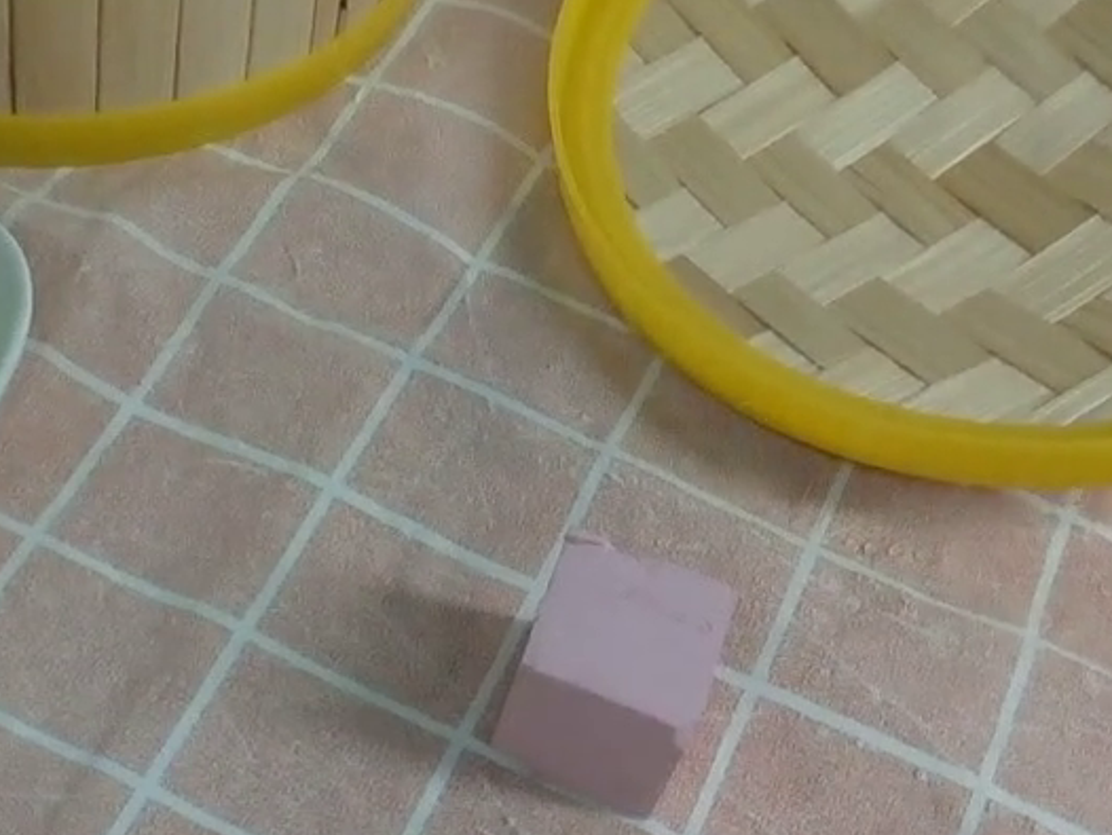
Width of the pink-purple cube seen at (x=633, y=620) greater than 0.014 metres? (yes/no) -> Yes.
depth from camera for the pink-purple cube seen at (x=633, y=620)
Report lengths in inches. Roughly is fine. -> 14
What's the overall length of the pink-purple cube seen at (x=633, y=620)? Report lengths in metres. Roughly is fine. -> 0.05
